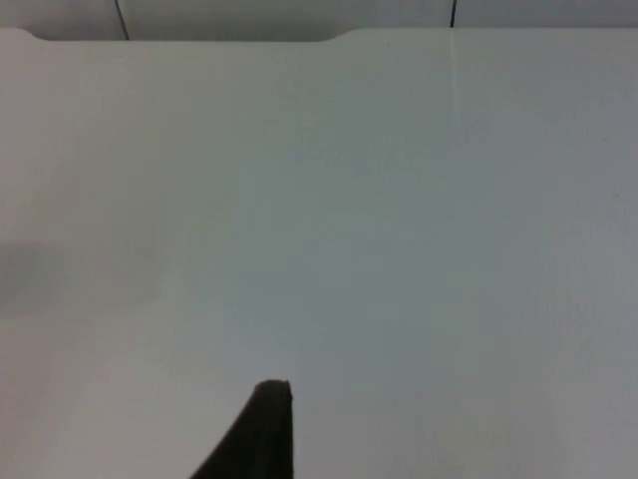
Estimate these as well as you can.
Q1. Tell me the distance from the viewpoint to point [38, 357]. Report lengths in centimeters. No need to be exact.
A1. 45 cm.

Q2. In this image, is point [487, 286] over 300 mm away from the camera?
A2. Yes.

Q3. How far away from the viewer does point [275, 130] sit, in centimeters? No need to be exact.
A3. 61 cm.

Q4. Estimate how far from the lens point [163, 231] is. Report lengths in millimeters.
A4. 527 mm.

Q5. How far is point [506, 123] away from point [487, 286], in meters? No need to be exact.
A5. 0.21 m.

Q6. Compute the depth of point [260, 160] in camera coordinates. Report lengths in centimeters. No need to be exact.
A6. 58 cm.

